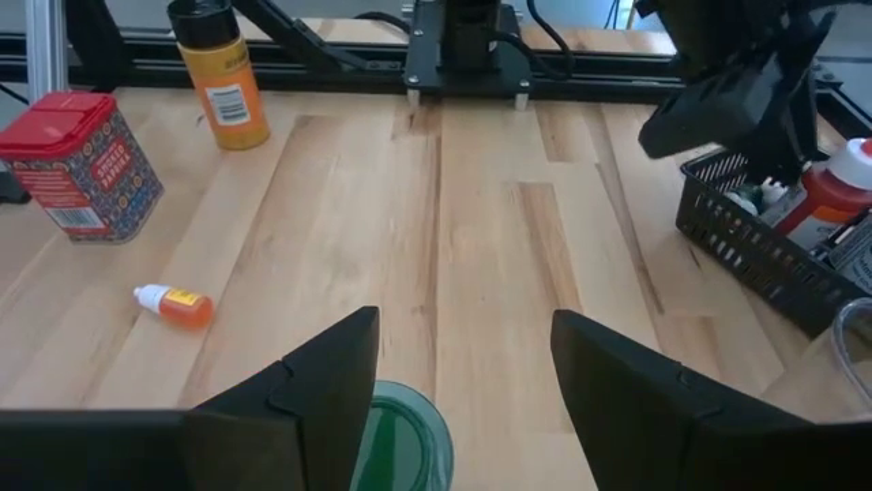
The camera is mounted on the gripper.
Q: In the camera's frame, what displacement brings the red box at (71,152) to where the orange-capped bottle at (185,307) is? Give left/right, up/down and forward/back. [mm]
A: right: 70 / down: 92 / back: 3
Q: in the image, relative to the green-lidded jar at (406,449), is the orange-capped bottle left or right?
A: left
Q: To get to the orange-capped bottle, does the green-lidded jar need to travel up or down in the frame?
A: up
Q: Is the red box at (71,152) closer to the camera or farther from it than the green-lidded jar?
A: farther
